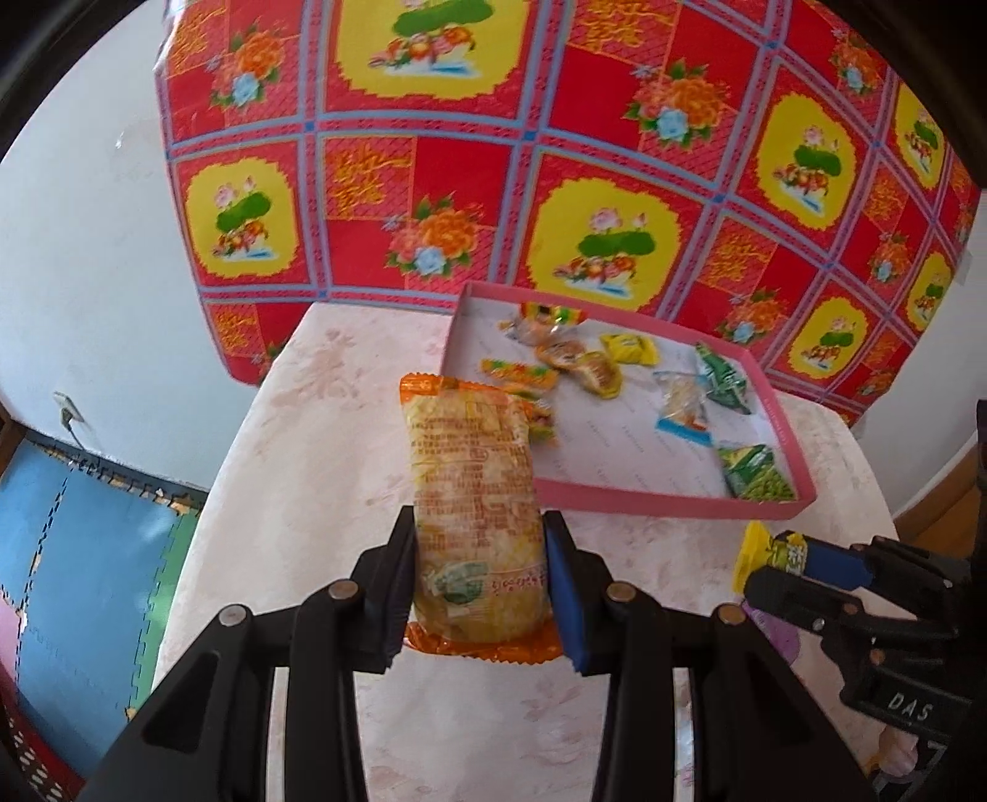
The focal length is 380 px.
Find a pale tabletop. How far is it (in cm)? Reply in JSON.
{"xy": [297, 469], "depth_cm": 19.0}
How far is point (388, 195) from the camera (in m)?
0.23
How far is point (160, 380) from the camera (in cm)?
38.6
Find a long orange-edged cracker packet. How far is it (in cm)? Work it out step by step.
Pixel: (472, 494)
Edges: (415, 519), (540, 515)
Apparent size = sqrt((540 - 415)^2 + (519 - 515)^2) = 125 px
Real size ≈ 3.7 cm
Depth = focal length * real size / apparent size = 380 * 3.7 / 125 = 11.2 cm
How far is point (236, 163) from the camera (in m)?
0.19
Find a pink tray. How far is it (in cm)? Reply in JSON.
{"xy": [642, 494], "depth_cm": 17.8}
